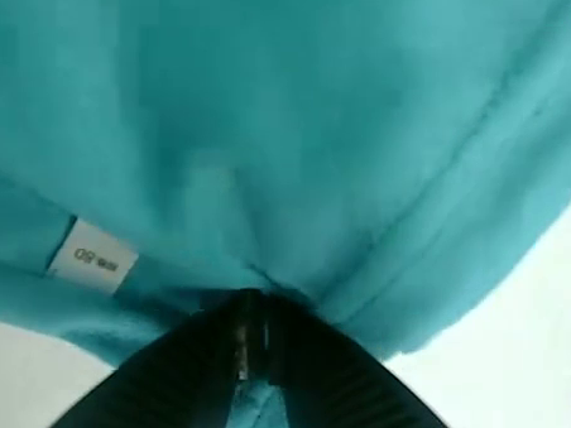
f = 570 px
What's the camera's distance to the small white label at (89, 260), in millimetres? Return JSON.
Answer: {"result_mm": 124}
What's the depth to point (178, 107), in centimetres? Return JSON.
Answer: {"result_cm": 11.5}
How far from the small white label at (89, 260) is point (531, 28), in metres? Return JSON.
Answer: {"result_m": 0.102}
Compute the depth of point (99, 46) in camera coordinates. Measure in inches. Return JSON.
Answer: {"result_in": 4.3}
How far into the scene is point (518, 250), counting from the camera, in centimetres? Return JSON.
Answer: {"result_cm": 12.6}
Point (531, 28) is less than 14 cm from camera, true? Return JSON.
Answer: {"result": true}
